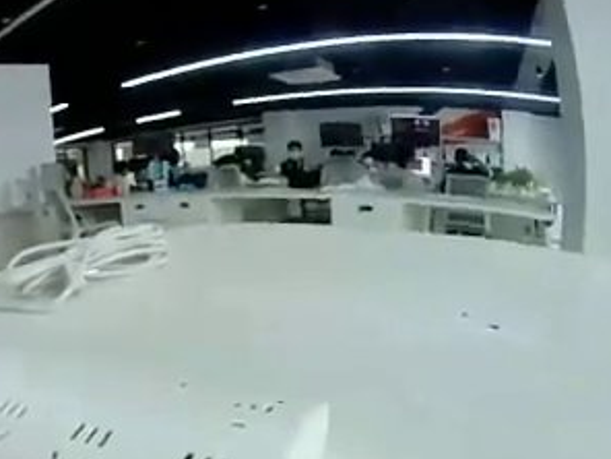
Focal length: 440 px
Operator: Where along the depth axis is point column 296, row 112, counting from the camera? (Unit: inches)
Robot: That's 215.1 in.
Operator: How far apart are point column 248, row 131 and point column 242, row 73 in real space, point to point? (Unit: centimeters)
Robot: They're about 75.7 cm apart.
